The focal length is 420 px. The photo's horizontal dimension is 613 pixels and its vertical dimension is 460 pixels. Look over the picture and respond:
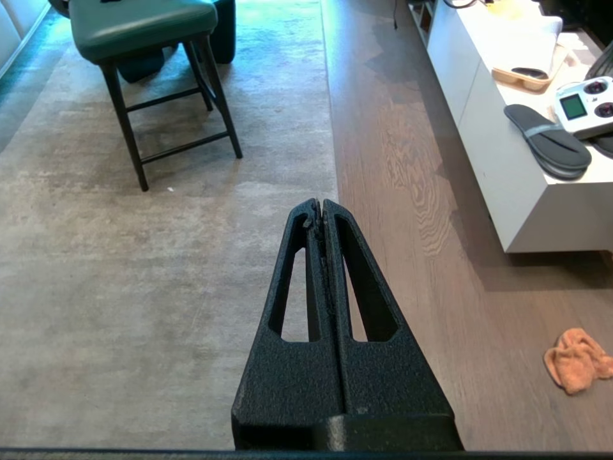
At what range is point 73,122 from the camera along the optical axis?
6.212 feet

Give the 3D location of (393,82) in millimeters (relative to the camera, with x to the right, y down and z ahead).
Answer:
(413, -707, 2018)

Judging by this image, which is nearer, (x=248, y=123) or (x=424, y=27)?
(x=248, y=123)

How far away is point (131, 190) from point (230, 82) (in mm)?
792

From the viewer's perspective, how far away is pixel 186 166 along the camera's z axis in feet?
5.522

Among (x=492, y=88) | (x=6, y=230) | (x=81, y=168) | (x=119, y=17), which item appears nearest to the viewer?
(x=119, y=17)

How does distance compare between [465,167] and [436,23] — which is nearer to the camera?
[465,167]

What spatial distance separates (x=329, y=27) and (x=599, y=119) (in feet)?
5.481

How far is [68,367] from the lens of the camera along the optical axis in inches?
46.12

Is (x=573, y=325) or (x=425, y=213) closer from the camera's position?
(x=573, y=325)

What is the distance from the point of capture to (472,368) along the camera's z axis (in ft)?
3.811

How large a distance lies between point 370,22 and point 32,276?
2146 mm

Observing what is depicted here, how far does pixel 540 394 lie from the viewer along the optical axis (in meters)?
1.117

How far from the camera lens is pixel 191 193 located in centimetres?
158.7

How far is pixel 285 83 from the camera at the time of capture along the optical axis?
2.033 m

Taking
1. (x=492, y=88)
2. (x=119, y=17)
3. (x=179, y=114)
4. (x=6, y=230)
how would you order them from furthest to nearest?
(x=179, y=114) → (x=6, y=230) → (x=492, y=88) → (x=119, y=17)

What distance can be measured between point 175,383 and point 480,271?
1.004 metres

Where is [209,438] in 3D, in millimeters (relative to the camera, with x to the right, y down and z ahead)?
(-257, 550, 1058)

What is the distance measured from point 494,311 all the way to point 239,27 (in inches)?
81.02

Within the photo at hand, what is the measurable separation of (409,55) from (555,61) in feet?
3.228

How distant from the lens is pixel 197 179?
64.39 inches

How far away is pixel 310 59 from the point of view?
216.6cm

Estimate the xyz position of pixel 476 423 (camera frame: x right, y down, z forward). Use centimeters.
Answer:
(43.8, 50.2, 107.5)
